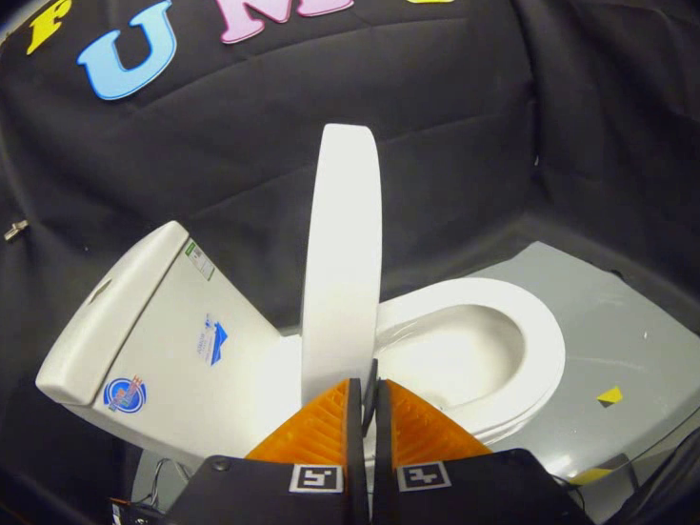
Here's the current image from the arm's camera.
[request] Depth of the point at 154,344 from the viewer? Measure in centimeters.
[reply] roughly 31.3 cm
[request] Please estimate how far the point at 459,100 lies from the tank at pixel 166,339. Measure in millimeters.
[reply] roughly 952 mm
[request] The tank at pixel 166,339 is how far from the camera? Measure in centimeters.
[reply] roughly 33.7 cm
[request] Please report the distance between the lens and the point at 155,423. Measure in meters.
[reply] roughly 0.243 m
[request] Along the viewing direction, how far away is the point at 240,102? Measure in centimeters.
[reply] roughly 65.4 cm
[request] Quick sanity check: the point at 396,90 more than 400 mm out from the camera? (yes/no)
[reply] yes
